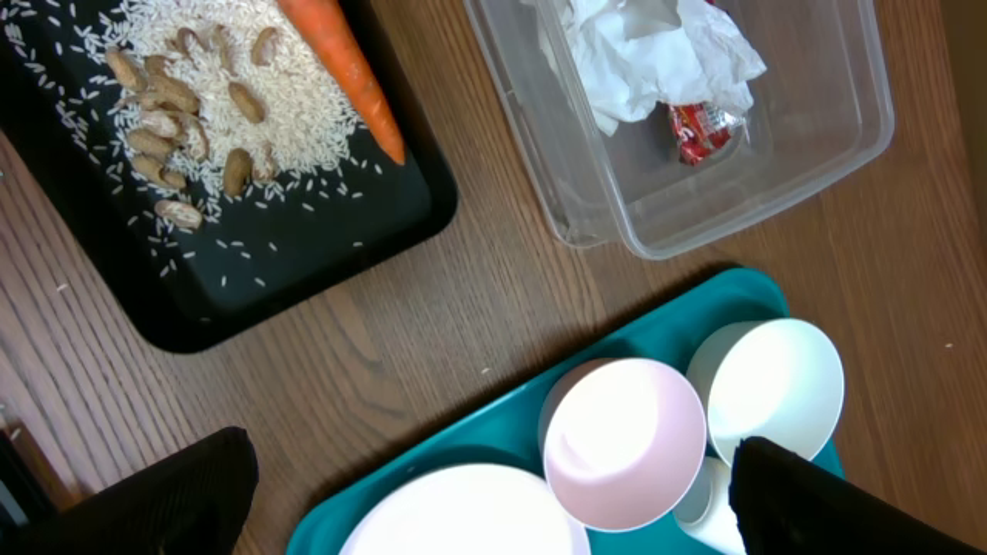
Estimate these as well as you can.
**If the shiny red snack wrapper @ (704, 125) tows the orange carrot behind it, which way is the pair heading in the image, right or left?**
right

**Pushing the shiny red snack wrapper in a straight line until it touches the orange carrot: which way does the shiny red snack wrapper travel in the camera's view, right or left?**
left

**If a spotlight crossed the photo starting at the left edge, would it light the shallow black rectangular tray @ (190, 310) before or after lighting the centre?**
before

